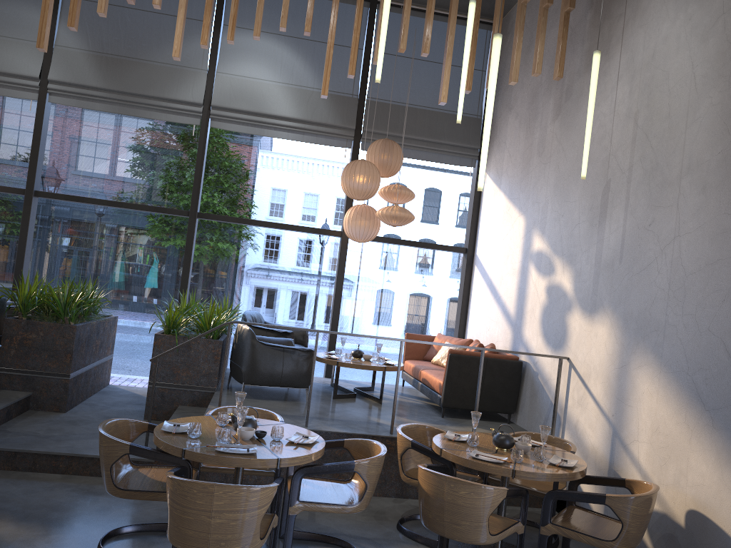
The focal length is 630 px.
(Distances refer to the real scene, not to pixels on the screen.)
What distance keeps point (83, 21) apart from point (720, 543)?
885 cm

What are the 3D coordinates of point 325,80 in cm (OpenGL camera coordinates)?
(-38, 182, -596)

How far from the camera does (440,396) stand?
6831mm

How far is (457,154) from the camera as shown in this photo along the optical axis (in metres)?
9.03

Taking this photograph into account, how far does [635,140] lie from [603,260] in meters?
1.04

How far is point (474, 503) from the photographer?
3.66 meters

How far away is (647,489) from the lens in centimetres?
416

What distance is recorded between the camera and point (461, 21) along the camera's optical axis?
909 centimetres

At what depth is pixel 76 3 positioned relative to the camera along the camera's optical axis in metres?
5.63

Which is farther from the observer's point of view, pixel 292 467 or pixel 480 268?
pixel 480 268

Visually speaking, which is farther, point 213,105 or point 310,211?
point 310,211

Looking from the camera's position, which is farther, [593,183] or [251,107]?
[251,107]

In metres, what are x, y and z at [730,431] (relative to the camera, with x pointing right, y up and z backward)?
(2.20, -0.95, -3.81)

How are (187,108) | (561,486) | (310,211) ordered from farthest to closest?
(310,211)
(187,108)
(561,486)

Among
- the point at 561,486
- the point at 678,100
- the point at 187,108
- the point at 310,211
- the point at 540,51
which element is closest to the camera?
the point at 678,100

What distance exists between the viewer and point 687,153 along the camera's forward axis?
14.9ft

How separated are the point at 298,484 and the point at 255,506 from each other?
0.76 meters

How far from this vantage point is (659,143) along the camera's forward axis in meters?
4.90

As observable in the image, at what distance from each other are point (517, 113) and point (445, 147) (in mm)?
1274

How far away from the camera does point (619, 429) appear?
195 inches

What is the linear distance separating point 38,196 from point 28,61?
68.7 inches

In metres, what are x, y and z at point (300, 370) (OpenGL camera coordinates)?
(-0.68, -1.00, -6.57)

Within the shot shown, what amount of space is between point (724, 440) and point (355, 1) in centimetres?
733
